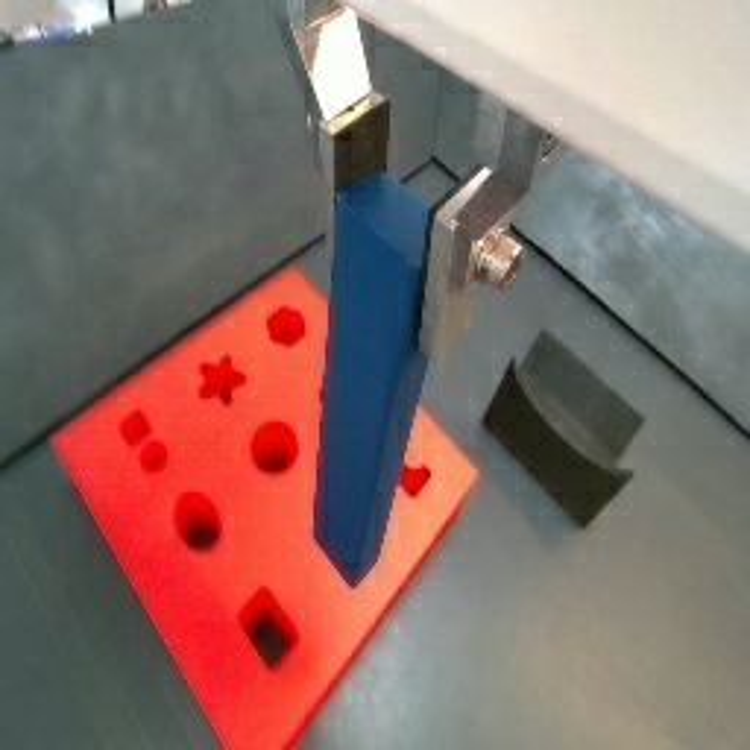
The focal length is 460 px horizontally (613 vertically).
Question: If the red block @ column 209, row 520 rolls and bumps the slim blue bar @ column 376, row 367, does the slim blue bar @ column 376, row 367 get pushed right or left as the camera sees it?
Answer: right

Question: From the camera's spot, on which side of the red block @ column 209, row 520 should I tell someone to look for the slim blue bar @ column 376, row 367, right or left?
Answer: right

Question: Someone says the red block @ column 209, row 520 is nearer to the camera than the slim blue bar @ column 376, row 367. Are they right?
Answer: no

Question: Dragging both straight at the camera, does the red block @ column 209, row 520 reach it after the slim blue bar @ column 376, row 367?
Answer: yes

